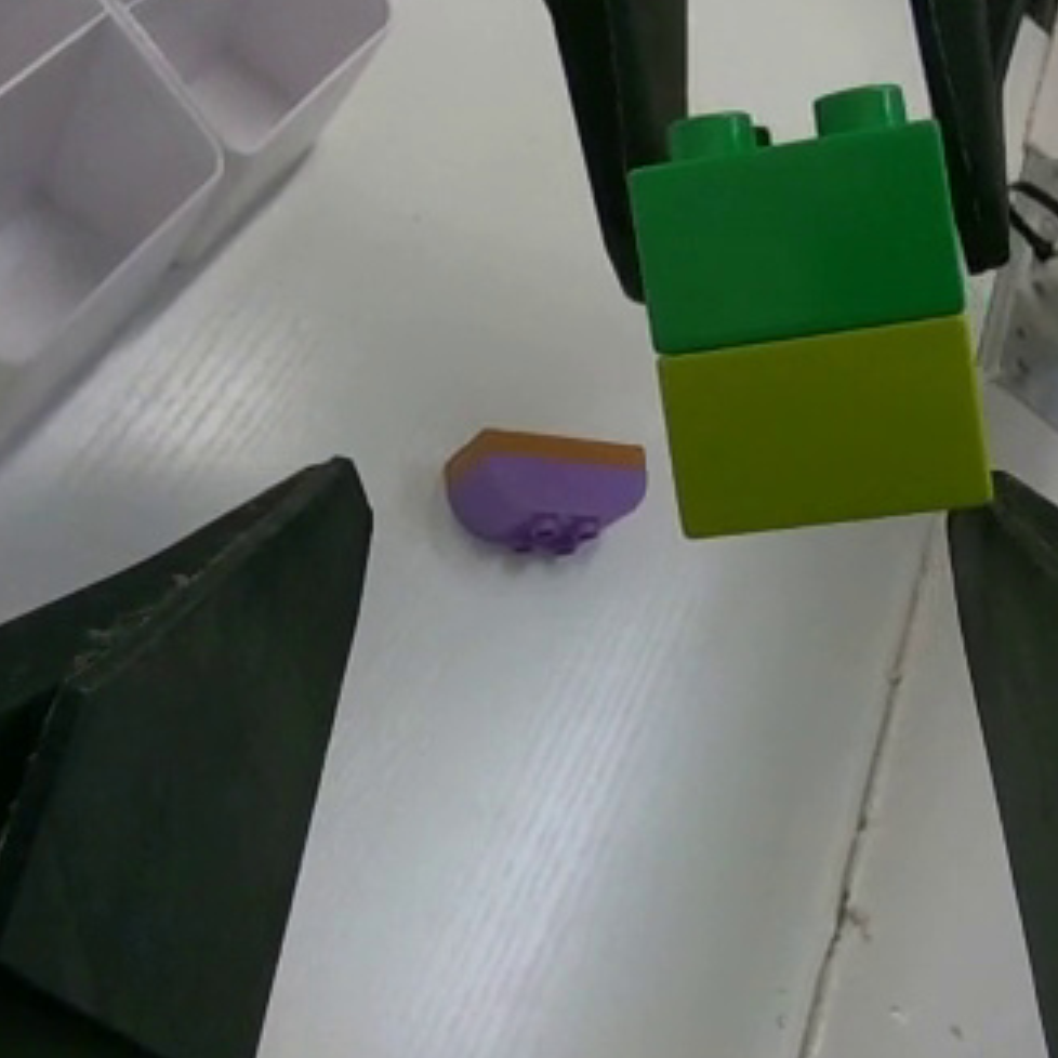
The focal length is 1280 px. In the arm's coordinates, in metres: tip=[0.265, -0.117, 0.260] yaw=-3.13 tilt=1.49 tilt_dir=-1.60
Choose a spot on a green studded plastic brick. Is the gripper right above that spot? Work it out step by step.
Green studded plastic brick: pixel (799, 228)
Where the gripper would land: (652, 500)
Error right in the picture ≈ -0.005 m (measured parallel to the ground, though from here the point appears right of the landing spot)
Error up in the picture ≈ 0.011 m
Picture right, in the arm's axes = (cos(yaw), sin(yaw)) = (cos(-3.13), sin(-3.13)) = (-1.000, -0.012)
Picture up, in the arm's axes = (-sin(yaw), cos(yaw)) = (0.012, -1.000)
Move = error right × picture right + error up × picture up = -0.005 × (-1.000, -0.012) + 0.011 × (0.012, -1.000) = (0.005, -0.011) m
Goal = tip + move = (0.265, -0.117) + (0.005, -0.011) = (0.270, -0.128) m
Distance to move = √(0.005² + (-0.011)²) = 0.012 m
Lined up (within 0.02 m)? 0.012 < 0.02, so yes
